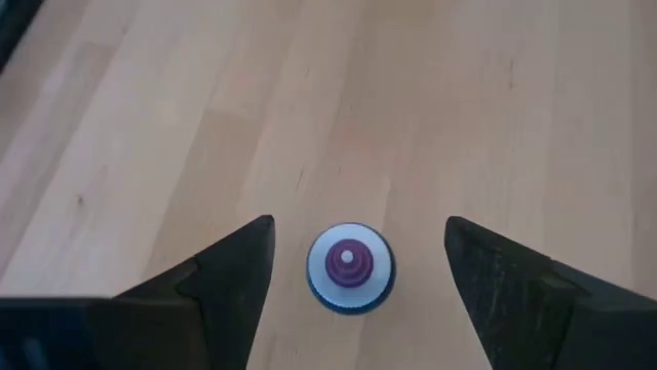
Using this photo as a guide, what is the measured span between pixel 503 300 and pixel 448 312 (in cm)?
11.6

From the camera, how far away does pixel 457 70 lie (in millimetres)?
228

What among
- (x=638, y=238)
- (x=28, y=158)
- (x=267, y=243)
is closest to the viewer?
(x=267, y=243)

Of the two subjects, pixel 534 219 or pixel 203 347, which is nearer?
pixel 203 347

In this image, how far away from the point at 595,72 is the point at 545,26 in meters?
0.05

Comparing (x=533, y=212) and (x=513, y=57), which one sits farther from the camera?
(x=513, y=57)

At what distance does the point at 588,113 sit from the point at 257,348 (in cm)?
24.7

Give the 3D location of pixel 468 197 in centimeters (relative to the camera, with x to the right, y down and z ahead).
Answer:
(8.5, 0.9, 20.0)

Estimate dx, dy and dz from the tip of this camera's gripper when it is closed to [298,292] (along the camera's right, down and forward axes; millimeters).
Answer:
(-28, 45, 83)

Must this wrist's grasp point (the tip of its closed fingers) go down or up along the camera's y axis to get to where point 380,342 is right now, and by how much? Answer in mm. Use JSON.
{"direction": "down", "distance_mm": 68}

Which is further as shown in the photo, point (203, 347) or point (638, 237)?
point (638, 237)

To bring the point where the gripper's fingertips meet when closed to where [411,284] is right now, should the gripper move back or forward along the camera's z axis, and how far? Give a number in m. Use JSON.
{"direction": "forward", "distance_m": 0.079}

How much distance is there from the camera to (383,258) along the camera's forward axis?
106 mm

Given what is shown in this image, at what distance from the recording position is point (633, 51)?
219 mm

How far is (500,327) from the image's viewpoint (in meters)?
0.08

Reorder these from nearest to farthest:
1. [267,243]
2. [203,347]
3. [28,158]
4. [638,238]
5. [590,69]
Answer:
[203,347] → [267,243] → [638,238] → [590,69] → [28,158]

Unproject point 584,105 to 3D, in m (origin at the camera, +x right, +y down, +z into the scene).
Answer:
(0.164, -0.050, 0.211)

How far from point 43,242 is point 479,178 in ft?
0.93

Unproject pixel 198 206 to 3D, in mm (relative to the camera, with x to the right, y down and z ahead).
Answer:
(-84, 15, 215)

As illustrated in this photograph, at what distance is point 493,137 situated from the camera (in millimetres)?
210

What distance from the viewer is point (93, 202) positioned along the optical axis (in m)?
0.22

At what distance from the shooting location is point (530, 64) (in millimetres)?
223

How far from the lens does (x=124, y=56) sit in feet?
0.85

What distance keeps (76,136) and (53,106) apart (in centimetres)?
3.7

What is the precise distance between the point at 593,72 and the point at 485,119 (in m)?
0.08

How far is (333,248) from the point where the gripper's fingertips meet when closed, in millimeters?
9

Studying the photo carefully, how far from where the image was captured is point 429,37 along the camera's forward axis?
0.781ft
